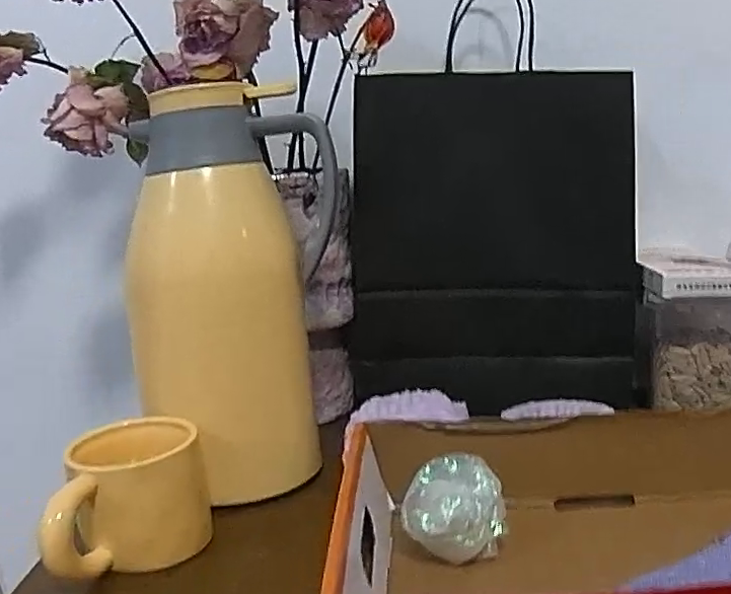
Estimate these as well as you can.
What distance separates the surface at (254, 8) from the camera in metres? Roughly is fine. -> 0.56
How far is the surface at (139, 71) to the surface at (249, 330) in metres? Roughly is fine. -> 0.30
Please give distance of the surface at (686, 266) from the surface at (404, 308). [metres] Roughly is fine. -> 0.26
